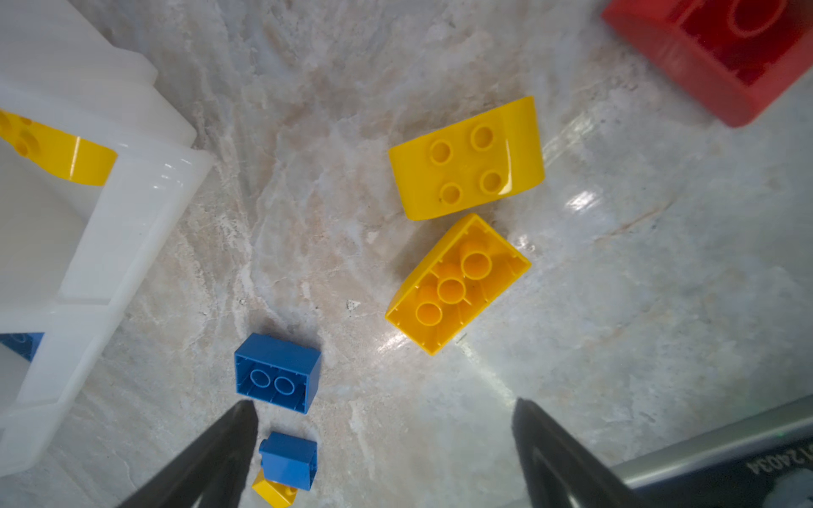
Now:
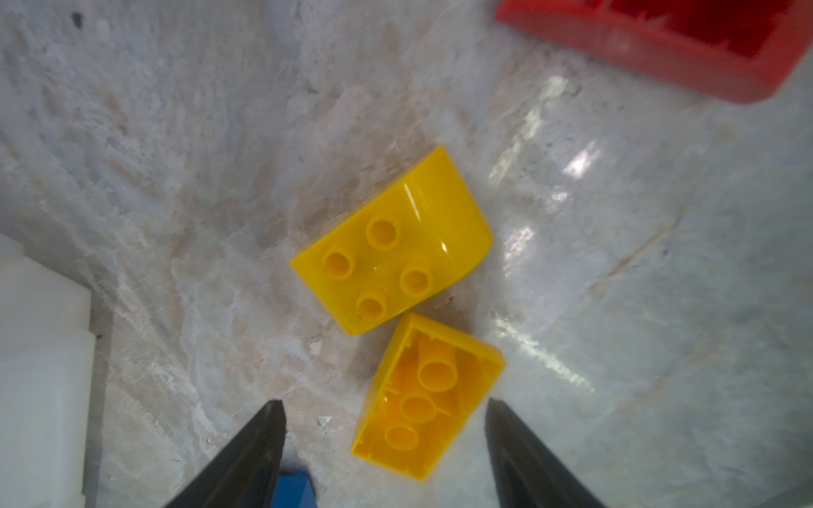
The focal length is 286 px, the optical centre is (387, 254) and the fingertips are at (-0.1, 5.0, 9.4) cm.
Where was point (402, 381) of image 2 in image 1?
[446, 266]
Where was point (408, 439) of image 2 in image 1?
[433, 316]
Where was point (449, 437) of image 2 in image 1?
[467, 319]
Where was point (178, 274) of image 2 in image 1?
[281, 140]
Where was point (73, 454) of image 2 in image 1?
[143, 268]
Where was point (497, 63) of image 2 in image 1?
[588, 50]
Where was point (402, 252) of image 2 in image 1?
[490, 157]
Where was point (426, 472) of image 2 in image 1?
[437, 348]
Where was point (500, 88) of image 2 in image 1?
[584, 69]
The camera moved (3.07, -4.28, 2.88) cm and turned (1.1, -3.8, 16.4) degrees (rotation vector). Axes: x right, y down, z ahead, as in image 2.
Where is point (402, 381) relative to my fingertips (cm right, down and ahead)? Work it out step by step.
Match in image 1: (446, 266)
Lens distortion: small
Without the rotation = (446, 266) rotated by (-1.1, 3.8, -16.4) degrees = (468, 252)
Parallax in y = 252 - 381 = -129 px
Pixels from centre = 252 - 254 = -2 px
Depth = (focal length * move down - pixels from centre * move ahead) / parallax = (286 * (-4.28) - (-2) * 2.88) / (-129) = (-1224.08 - (-5.76)) / (-129) = -1218.32 / (-129) = 9.4 cm
Right of the camera ~ 0.5 cm
Down from the camera ~ 3.9 cm
From the fingertips = (right, down, depth) - fingertips = (0.5, 3.9, 9.4) - (-0.1, 5.0, 9.4) = (0.6, -1.1, 0.0) cm
Between the fingers? maybe
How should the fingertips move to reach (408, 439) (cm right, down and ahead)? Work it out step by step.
Match in image 1: (433, 316)
Lens distortion: small
Without the rotation = (433, 316) rotated by (-1.1, 3.8, -16.4) degrees = (469, 304)
Parallax in y = 304 - 439 = -135 px
Pixels from centre = 304 - 254 = 50 px
Depth = (focal length * move down - pixels from centre * move ahead) / parallax = (286 * (-4.28) - 50 * 2.88) / (-135) = (-1224.08 - 144) / (-135) = -1368.08 / (-135) = 10.1 cm
Right of the camera ~ 0.8 cm
Down from the camera ~ 6.2 cm
From the fingertips = (right, down, depth) - fingertips = (0.8, 6.2, 10.1) - (-0.1, 5.0, 9.4) = (0.9, 1.2, 0.7) cm
Between the fingers? maybe
